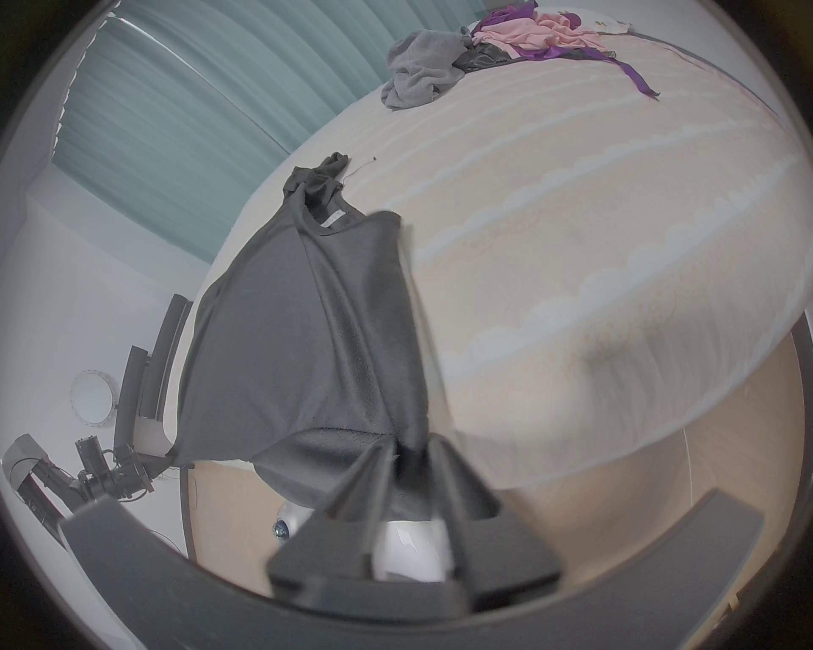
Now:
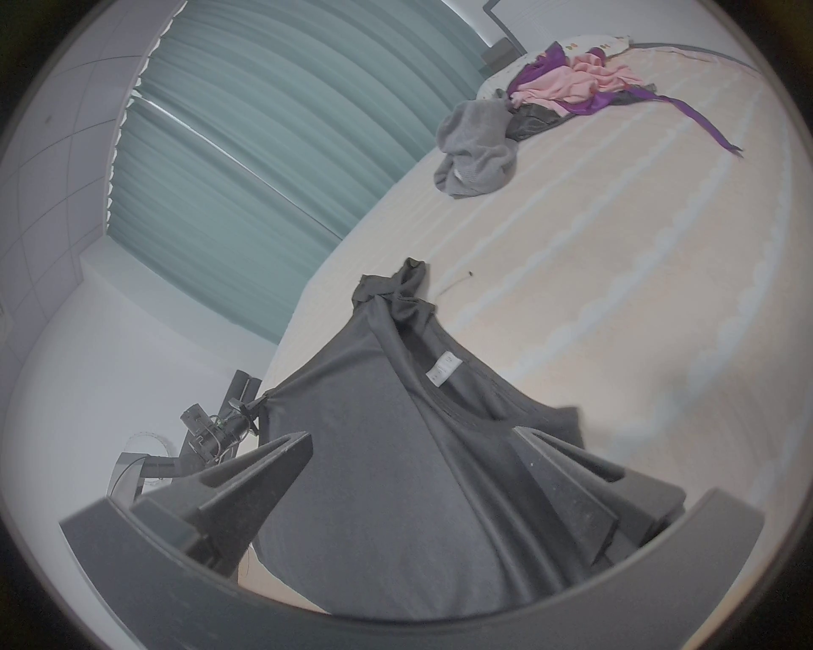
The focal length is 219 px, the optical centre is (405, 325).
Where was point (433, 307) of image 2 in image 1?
[341, 185]
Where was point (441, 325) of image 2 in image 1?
[342, 196]
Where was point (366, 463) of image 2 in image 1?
[264, 305]
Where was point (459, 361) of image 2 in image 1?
[343, 213]
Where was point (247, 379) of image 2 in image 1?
[184, 303]
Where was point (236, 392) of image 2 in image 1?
[173, 319]
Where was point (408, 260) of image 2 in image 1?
[335, 154]
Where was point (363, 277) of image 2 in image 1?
[296, 168]
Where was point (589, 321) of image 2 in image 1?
[439, 175]
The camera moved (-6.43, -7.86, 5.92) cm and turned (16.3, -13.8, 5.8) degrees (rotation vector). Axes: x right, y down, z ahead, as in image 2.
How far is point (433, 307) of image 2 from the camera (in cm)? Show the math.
Match in image 1: (341, 185)
Lens distortion: too large to triangulate
Depth by eye ≈ 25.1 cm
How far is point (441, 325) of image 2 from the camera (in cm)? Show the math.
Match in image 1: (342, 196)
Lens distortion: too large to triangulate
Depth by eye ≈ 23.1 cm
